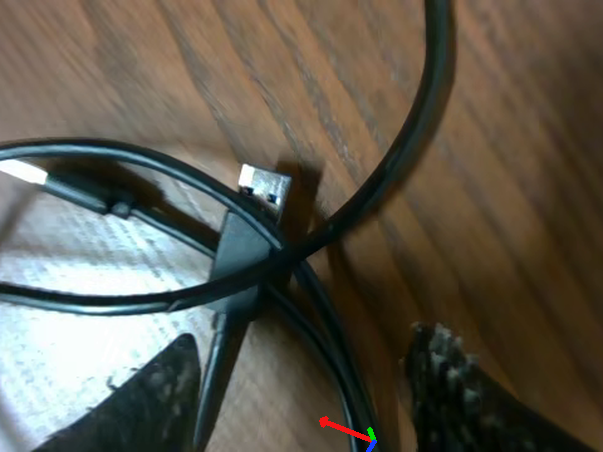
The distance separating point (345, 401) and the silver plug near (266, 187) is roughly 63 millimetres.
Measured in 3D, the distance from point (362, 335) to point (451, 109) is 68 millimetres.
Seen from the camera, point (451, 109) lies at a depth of 113 millimetres.
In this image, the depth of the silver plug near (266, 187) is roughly 111 millimetres.
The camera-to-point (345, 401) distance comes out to 114 millimetres.
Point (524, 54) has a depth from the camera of 112 millimetres.
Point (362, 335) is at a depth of 118 millimetres.
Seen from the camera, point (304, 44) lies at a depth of 114 millimetres.
